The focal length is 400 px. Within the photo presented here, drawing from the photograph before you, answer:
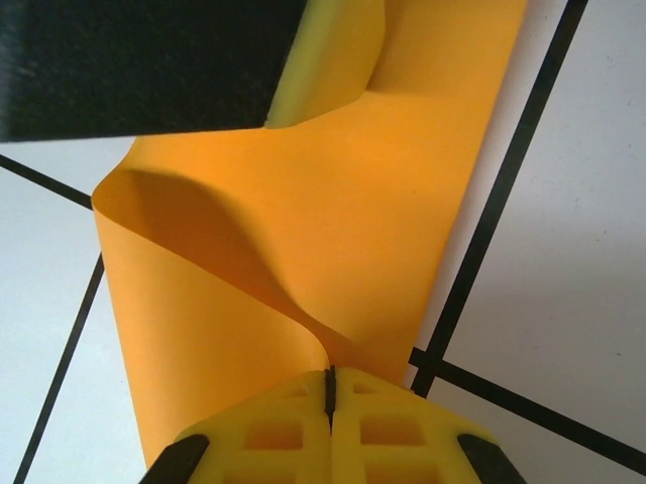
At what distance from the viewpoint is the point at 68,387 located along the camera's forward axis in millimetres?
123

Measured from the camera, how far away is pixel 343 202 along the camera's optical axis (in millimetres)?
97

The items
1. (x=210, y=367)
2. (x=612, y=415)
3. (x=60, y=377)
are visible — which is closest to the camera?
(x=612, y=415)

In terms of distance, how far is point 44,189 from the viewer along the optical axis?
0.134 meters

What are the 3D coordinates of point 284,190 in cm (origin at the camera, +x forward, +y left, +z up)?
(10.2, 1.0, 1.4)

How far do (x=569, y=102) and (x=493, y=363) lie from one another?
59 millimetres

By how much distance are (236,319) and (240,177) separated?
3.7 cm

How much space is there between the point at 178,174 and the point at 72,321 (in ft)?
0.195

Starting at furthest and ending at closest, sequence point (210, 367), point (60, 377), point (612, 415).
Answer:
point (60, 377), point (210, 367), point (612, 415)

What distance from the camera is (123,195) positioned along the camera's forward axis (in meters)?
0.112

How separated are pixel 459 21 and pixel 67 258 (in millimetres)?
133

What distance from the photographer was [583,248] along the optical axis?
0.270 ft

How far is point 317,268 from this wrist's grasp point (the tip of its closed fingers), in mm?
29

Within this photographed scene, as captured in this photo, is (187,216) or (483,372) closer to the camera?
(483,372)

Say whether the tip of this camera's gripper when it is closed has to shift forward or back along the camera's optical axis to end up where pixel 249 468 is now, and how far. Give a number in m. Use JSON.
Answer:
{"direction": "back", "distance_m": 0.035}

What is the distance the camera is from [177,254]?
0.344 feet

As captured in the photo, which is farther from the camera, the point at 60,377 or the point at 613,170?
the point at 60,377

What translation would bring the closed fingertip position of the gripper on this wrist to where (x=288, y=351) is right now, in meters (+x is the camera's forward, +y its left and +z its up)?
(0.004, 0.010, 0.009)

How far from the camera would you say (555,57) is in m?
0.087

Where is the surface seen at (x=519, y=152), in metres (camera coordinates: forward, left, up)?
(0.088, -0.044, 0.021)

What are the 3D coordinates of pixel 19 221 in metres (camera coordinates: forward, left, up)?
(0.136, 0.105, 0.009)

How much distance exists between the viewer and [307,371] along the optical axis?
0.096m

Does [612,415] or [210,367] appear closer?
[612,415]

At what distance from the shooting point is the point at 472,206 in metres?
0.090

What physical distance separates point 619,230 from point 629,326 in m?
0.019

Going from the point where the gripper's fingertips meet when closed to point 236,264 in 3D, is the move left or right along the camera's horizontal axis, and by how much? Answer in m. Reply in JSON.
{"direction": "left", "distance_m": 0.024}
